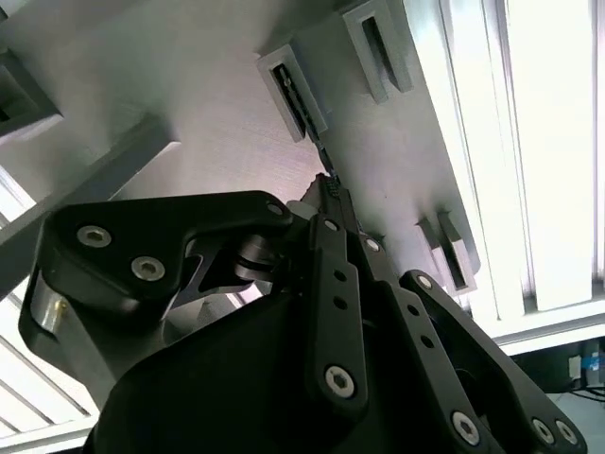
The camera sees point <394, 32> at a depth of 131 millimeters.
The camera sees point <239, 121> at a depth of 173 millimeters.
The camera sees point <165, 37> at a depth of 156 millimeters.
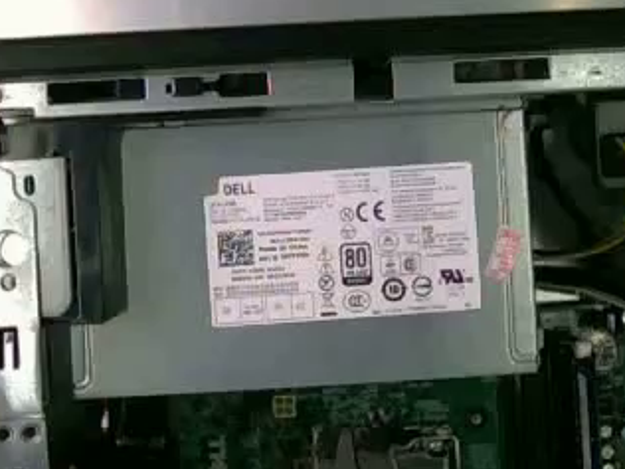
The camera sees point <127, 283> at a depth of 225 millimeters.
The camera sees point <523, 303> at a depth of 230 millimeters.
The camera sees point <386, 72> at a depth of 215 millimeters.
